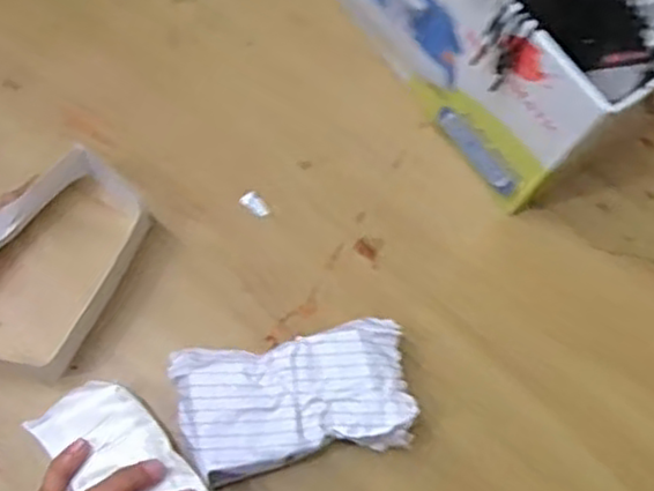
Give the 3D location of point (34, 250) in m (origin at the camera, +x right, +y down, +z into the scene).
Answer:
(-0.174, 0.003, 0.466)

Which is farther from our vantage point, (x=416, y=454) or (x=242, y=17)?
(x=242, y=17)

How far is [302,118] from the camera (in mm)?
511

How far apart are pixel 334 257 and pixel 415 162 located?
8.0cm

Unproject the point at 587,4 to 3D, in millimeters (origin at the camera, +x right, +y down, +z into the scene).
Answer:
(112, -105, 367)

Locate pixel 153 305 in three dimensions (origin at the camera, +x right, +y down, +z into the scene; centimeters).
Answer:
(-10.2, 3.5, 46.2)

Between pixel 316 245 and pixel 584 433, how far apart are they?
7.30 inches

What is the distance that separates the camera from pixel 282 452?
0.40 m

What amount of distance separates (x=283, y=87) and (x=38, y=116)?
0.15 m

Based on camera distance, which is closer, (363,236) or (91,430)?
(91,430)

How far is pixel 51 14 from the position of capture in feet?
1.69

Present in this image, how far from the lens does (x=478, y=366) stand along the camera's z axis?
47.3 cm

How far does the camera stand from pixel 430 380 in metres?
0.47

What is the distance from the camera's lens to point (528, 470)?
1.491 feet

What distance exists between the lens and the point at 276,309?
46.9 centimetres

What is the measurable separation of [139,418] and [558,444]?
234 millimetres

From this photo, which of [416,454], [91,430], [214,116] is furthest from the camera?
[214,116]

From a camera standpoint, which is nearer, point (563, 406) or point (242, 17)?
point (563, 406)

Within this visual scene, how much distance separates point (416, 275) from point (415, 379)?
6.2 cm

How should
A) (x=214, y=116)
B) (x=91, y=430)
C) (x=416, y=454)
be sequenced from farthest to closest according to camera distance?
(x=214, y=116) > (x=416, y=454) > (x=91, y=430)

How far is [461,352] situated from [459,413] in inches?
1.38

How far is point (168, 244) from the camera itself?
471mm

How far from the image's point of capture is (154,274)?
1.532ft
